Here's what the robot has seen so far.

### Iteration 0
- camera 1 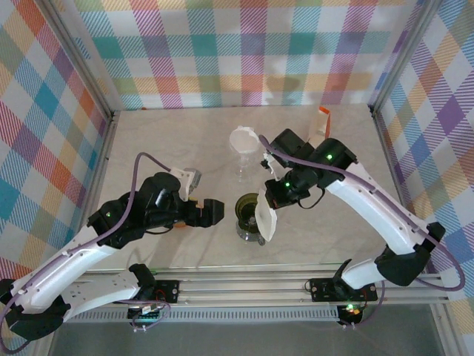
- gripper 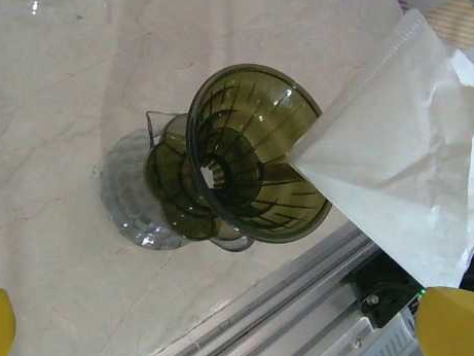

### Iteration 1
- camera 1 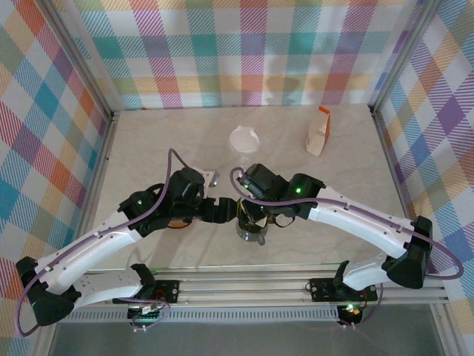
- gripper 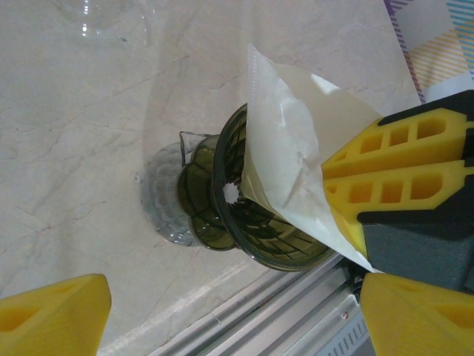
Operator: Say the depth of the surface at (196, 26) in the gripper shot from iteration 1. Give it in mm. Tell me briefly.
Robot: It's roughly 359 millimeters from the lens.
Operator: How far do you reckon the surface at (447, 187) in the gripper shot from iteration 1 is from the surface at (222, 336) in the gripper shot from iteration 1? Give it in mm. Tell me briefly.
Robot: Estimated: 292 millimeters.
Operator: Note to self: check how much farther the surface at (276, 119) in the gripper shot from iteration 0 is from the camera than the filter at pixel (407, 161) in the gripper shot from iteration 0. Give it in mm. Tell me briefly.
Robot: 92 millimeters farther.
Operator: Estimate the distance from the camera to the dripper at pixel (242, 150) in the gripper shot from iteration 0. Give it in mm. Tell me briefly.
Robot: About 296 millimeters from the camera.
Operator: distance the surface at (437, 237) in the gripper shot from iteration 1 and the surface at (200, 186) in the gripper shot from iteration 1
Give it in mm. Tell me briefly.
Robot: Looks like 159 millimeters.
